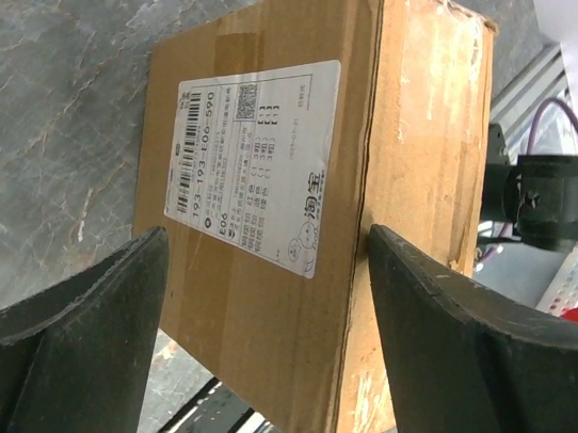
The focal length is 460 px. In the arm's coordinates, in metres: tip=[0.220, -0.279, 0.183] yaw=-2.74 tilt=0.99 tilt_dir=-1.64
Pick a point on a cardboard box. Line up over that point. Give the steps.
Cardboard box: at (319, 94)
Where the gripper would land: (108, 199)
Offset right in the picture ≈ 0.021 m
Offset up in the picture ≈ 0.047 m
Picture right, in the arm's axes = (cos(yaw), sin(yaw)) = (cos(-2.74), sin(-2.74)) = (-0.920, -0.391)
Picture up, in the arm's axes = (-sin(yaw), cos(yaw)) = (0.391, -0.920)
Move = offset right · picture right + offset up · picture up = 0.021 · (-0.920, -0.391) + 0.047 · (0.391, -0.920) = (-0.001, -0.051) m
New position = tip + move = (0.220, -0.279) + (-0.001, -0.051) = (0.219, -0.330) m
Length of the move = √((-0.001)² + (-0.051)²) = 0.051 m
Lined up before the move (within 0.02 m)? 0.051 ≥ 0.02, so no
